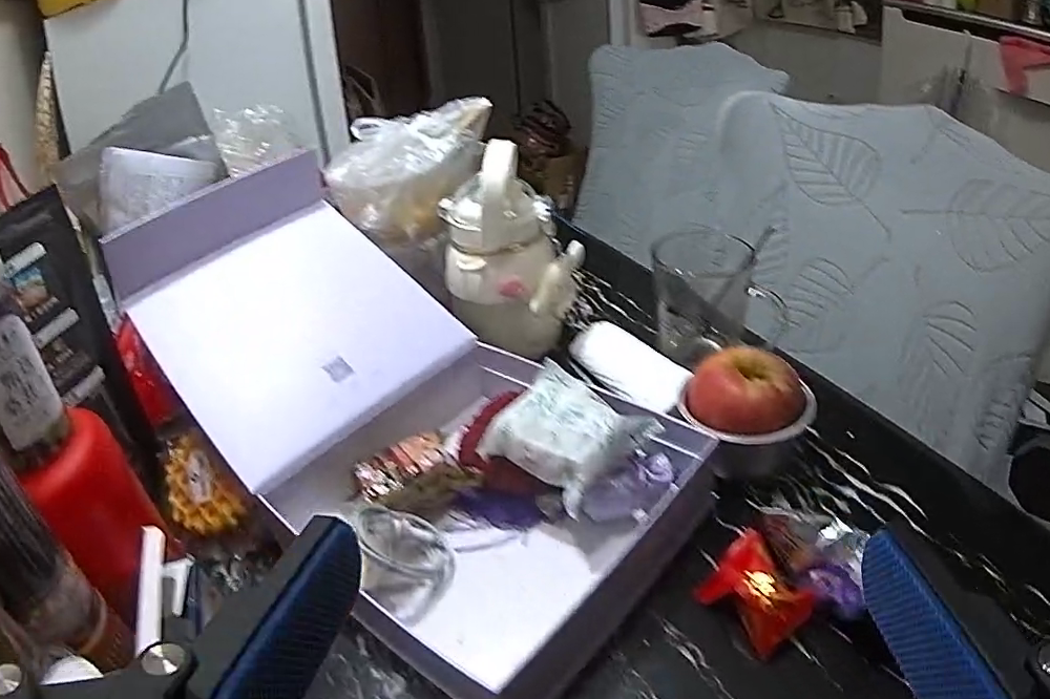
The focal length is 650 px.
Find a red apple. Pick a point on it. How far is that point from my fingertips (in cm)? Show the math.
Where the fingertips would meet: at (604, 507), depth ≈ 13.1 cm
Red apple: at (744, 389), depth ≈ 41.6 cm
Forward = object depth − fingertip depth = 41.6 − 13.1 = 28.5 cm
Right of the fingertips ≈ 9.2 cm
Down from the fingertips ≈ -0.2 cm
Total distance = √(forward² + right² + down²) = √(28.5² + 9.2² + (-0.2)²) = 29.9 cm
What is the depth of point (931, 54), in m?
1.472
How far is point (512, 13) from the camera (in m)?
2.957
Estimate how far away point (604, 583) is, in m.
0.326
